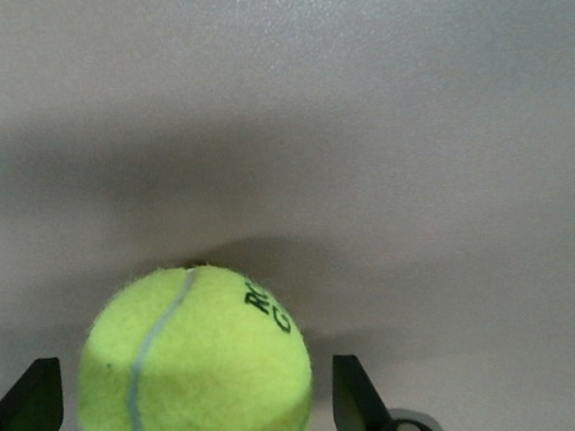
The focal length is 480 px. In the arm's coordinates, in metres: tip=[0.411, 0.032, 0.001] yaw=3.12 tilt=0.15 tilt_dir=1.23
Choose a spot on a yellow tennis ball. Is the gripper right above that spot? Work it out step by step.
Yellow tennis ball: pixel (196, 376)
Spot straight below the gripper: (199, 353)
Error right in the image ≈ 0.004 m
Error up in the image ≈ 0.027 m (measured in the arm's xy plane; from this camera angle, the point appears below the landing spot)
Image right, in the arm's axes = (cos(yaw), sin(yaw)) = (cos(3.12), sin(3.12)) = (-1.000, 0.022)
Image up, in the arm's axes = (-sin(yaw), cos(yaw)) = (-0.022, -1.000)
Move = error right × image right + error up × image up = 0.004 × (-1.000, 0.022) + 0.027 × (-0.022, -1.000) = (-0.005, -0.027) m
New position = tip + move = (0.411, 0.032) + (-0.005, -0.027) = (0.406, 0.005) m
Distance to move = √((-0.005)² + (-0.027)²) = 0.027 m
Lined up (within 0.02 m)? 0.027 ≥ 0.02, so no
